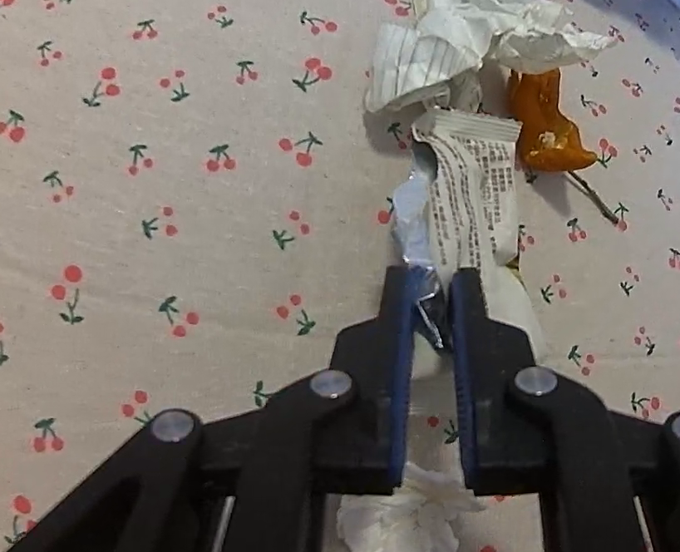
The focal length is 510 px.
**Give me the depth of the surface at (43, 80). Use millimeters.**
167 mm

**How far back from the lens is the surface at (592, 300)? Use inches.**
7.9 in

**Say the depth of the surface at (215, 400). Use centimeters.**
15.5 cm

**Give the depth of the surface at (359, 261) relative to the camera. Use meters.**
0.181 m

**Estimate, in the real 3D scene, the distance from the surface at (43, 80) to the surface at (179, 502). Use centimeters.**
17.3 cm

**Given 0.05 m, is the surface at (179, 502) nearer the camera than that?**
no

